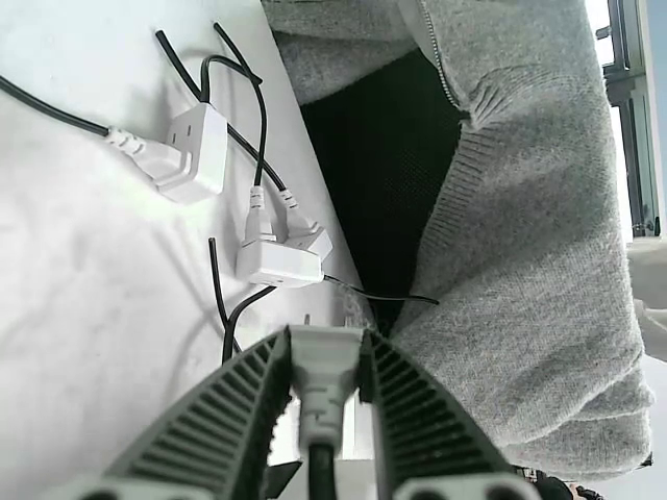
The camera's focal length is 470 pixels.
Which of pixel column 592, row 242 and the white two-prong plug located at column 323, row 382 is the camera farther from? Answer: pixel column 592, row 242
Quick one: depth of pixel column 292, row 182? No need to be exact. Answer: 14 inches
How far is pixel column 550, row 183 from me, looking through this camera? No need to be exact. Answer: 14 inches
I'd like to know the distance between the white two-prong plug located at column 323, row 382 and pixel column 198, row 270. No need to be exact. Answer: 6 inches
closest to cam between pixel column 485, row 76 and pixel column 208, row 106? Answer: pixel column 208, row 106
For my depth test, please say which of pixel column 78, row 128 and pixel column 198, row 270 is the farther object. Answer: pixel column 198, row 270
